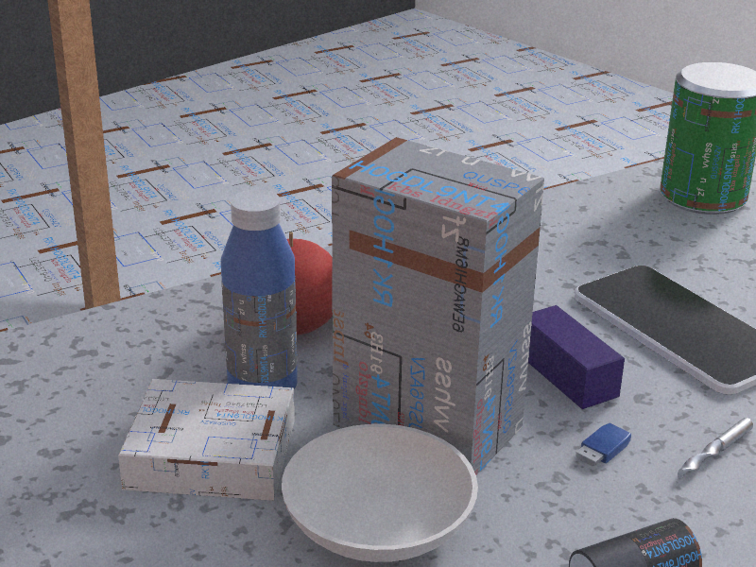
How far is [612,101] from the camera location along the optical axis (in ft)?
12.081

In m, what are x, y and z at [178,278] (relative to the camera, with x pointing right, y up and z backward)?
(-0.443, 0.012, -2.727)

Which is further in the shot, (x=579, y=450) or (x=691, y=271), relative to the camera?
(x=691, y=271)

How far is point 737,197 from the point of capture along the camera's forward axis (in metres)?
1.026

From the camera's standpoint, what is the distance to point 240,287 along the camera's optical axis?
75.0 centimetres

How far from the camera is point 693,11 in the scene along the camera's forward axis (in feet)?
11.819

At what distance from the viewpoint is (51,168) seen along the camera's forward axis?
3.215m

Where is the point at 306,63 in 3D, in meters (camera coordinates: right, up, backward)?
(-0.228, 0.701, -3.928)

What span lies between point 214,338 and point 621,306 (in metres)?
0.290

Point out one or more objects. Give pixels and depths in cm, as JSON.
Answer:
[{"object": "phone", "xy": [677, 326], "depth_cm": 86.2}, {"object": "box", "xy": [434, 294], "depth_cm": 67.7}]

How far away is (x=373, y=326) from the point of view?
28.09 inches

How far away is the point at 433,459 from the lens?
0.714 m

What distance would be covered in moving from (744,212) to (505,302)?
0.428m

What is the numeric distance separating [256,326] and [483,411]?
0.153m

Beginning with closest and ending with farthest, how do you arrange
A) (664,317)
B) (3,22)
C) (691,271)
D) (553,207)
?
(664,317) < (691,271) < (553,207) < (3,22)

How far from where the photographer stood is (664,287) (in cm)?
90.8

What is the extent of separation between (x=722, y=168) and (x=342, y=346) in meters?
0.428

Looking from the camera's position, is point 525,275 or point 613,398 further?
point 613,398
